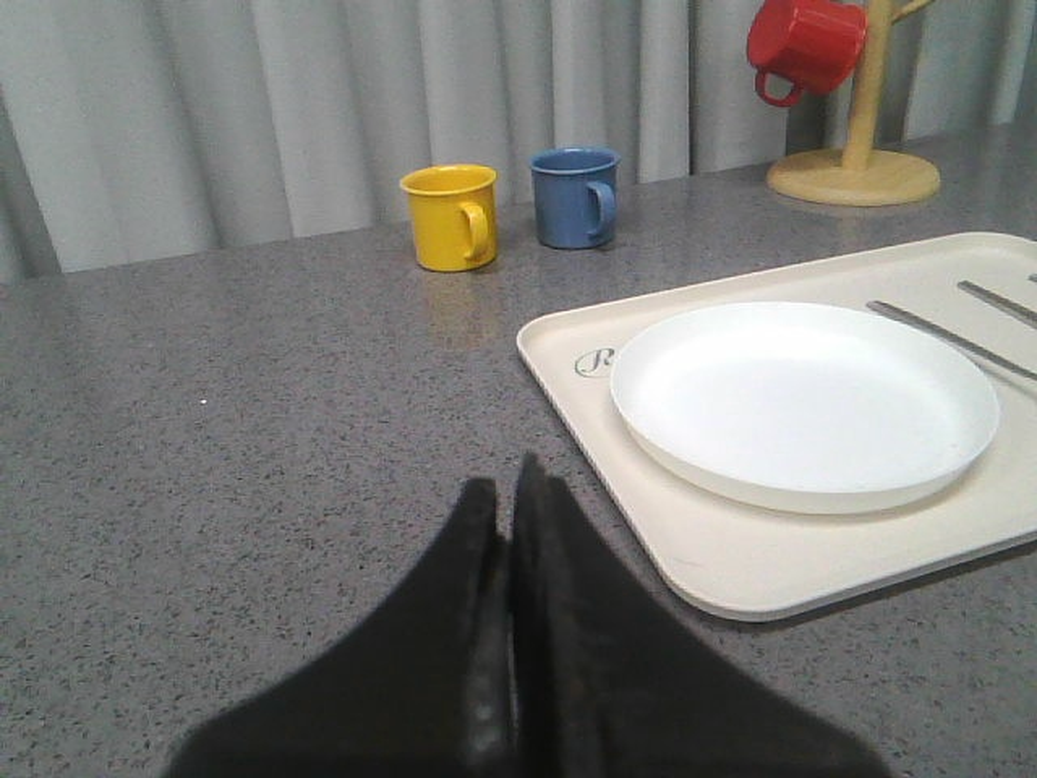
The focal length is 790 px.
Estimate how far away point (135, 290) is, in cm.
64.9
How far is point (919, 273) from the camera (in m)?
0.56
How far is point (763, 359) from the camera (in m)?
0.47
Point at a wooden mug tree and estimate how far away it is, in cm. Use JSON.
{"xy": [859, 174], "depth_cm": 74.1}
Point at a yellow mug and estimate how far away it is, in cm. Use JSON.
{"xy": [451, 195], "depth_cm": 59.9}
